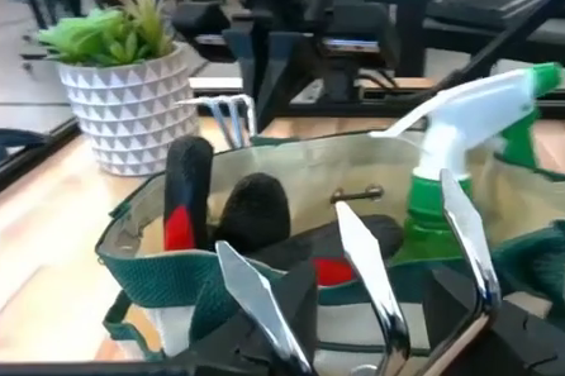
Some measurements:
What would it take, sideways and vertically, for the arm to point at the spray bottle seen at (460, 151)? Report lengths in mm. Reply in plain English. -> 49 mm to the right and 14 mm up should do it.
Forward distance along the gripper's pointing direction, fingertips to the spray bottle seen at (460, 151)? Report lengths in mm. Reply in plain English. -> 95 mm ahead.
